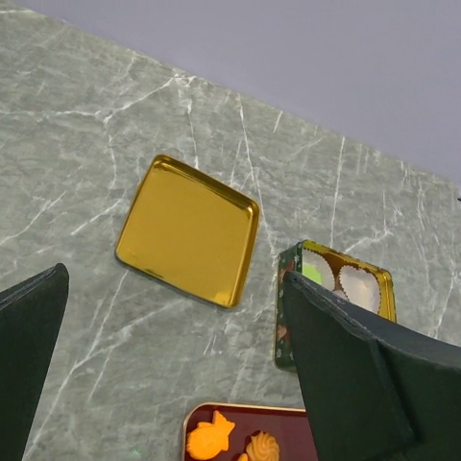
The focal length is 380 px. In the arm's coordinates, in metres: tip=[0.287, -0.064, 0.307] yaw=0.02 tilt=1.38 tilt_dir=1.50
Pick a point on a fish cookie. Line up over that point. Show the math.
Fish cookie: pixel (209, 437)
Going straight down, the gripper lands at: (65, 367)
Gap right in the image ≈ 0.157 m
Gap up in the image ≈ -0.064 m
Image right, in the arm's axes = (cos(yaw), sin(yaw)) = (cos(0.02), sin(0.02)) = (1.000, 0.020)
Image up, in the arm's axes = (-sin(yaw), cos(yaw)) = (-0.020, 1.000)
Move = gap right × image right + gap up × image up = 0.157 × (1.000, 0.020) + (-0.064) × (-0.020, 1.000) = (0.158, -0.061) m
Target = tip + move = (0.287, -0.064) + (0.158, -0.061) = (0.445, -0.125) m
Distance to move = √(0.158² + (-0.061)²) = 0.169 m
Lined up to begin with (within 0.02 m)? 0.169 ≥ 0.02, so no
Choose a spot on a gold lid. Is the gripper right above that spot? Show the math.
Gold lid: pixel (188, 230)
Going straight down, the gripper lands at: (65, 367)
Gap right in the image ≈ 0.132 m
Gap up in the image ≈ 0.183 m
Image right, in the arm's axes = (cos(yaw), sin(yaw)) = (cos(0.02), sin(0.02)) = (1.000, 0.020)
Image up, in the arm's axes = (-sin(yaw), cos(yaw)) = (-0.020, 1.000)
Move = gap right × image right + gap up × image up = 0.132 × (1.000, 0.020) + 0.183 × (-0.020, 1.000) = (0.128, 0.186) m
Target = tip + move = (0.287, -0.064) + (0.128, 0.186) = (0.415, 0.122) m
Distance to move = √(0.128² + 0.186²) = 0.226 m
Lined up (within 0.02 m)? 0.226 ≥ 0.02, so no
